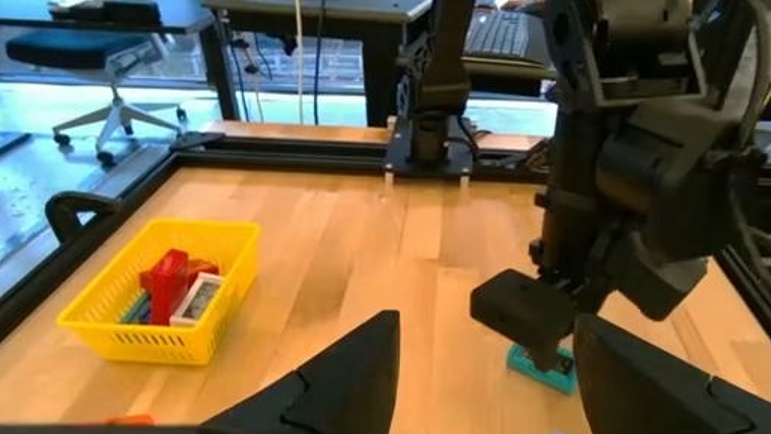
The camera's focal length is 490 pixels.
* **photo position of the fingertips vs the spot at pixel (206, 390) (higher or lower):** higher
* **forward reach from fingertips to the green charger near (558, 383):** 249 mm
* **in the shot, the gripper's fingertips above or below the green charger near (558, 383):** above
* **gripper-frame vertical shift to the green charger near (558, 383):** down: 191 mm
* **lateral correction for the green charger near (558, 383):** right
